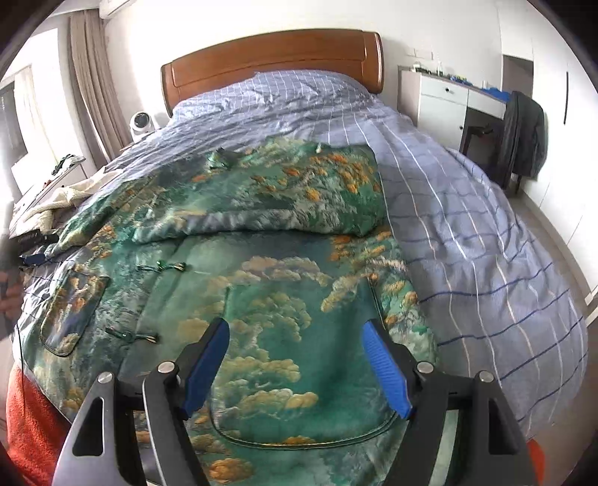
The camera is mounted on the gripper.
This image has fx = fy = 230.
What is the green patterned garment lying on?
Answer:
A bed with blue checked bedding
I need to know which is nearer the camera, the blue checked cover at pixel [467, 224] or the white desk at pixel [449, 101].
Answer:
Looking at the blue checked cover at pixel [467, 224] and the white desk at pixel [449, 101], what sits nearer the lens is the blue checked cover.
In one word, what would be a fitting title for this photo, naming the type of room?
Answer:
Bedroom
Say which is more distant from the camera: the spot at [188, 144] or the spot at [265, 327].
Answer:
Ranking the spot at [188, 144] and the spot at [265, 327] by depth, the farther comes out as the spot at [188, 144].
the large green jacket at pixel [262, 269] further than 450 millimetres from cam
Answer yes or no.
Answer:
No.
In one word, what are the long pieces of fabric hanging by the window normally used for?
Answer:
Shading
